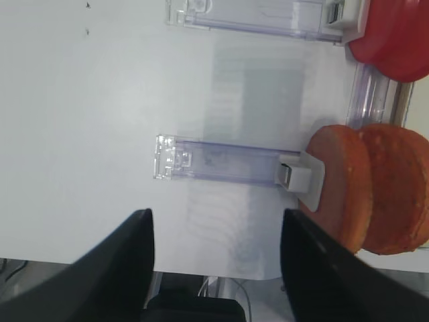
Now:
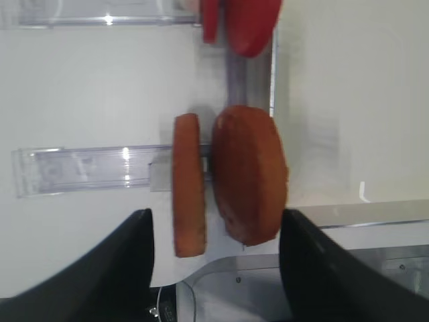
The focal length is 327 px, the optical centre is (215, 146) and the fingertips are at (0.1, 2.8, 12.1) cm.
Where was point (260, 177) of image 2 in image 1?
[425, 192]
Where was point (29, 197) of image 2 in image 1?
[161, 179]
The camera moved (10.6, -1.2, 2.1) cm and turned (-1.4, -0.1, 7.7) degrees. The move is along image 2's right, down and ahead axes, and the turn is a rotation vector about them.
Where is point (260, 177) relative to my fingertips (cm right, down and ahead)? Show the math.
In image 1: (425, 192)
Lens distortion: small
Without the rotation = (425, 192) rotated by (1.4, 0.1, -7.7) degrees = (429, 155)
Disparity in x = 429 − 260 = 169 px
Pixels from centre = 429 − 215 = 214 px
Depth = (focal length × move right − pixels from centre × move ahead) / disparity = (327 × 10.6 − 214 × 2.1) / 169 = (3466.2 − 449.4) / 169 = 3016.8 / 169 = 17.9 cm
Right of the camera = (x − centre x) × depth / focal length = (260 − 215) × 17.9 / 327 = 2.5 cm
Down from the camera = (y − centre y) × depth / focal length = (177 − 146) × 17.9 / 327 = 1.7 cm
From the fingertips = (right, down, depth) − fingertips = (2.5, 1.7, 17.9) − (0.1, 2.8, 12.1) = (2.4, -1.1, 5.8) cm
Between the fingers? no
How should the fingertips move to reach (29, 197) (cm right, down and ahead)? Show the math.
In image 1: (161, 179)
Lens distortion: small
Without the rotation = (161, 179) rotated by (1.4, 0.1, -7.7) degrees = (166, 178)
Disparity in x = 166 − 29 = 137 px
Pixels from centre = 166 − 215 = -49 px
Depth = (focal length × move right − pixels from centre × move ahead) / disparity = (327 × 10.6 − (-49) × 2.1) / 137 = (3466.2 − (-102.9)) / 137 = 3569.1 / 137 = 26.1 cm
Right of the camera = (x − centre x) × depth / focal length = (29 − 215) × 26.1 / 327 = -14.8 cm
Down from the camera = (y − centre y) × depth / focal length = (197 − 146) × 26.1 / 327 = 4.1 cm
From the fingertips = (right, down, depth) − fingertips = (-14.8, 4.1, 26.1) − (0.1, 2.8, 12.1) = (-14.9, 1.3, 14.0) cm
Between the fingers? no
